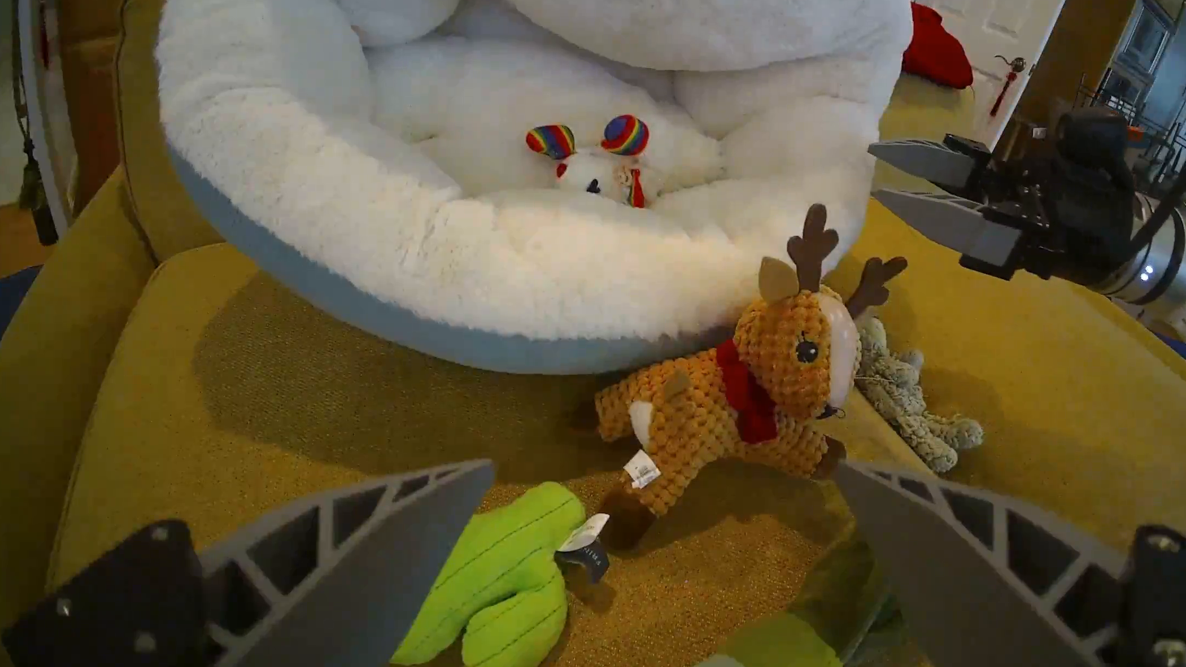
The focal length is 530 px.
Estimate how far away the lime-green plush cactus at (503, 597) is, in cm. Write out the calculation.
Physical span ≈ 8.7 cm
Opposite edges: (465, 665), (565, 488)
Apparent span = √((565 − 465)² + (665 − 488)²) = 203 px
Distance from the camera = focal length × physical span / apparent span = 530 × 8.7 / 203 = 22.7 cm
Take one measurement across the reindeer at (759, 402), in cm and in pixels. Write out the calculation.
Physical span ≈ 10.3 cm
Opposite edges: (711, 348), (824, 477)
Apparent span = √((824 − 711)² + (477 − 348)²) = 171 px
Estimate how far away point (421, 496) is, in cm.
8.6
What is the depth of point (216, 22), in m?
0.230
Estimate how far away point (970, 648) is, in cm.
6.8
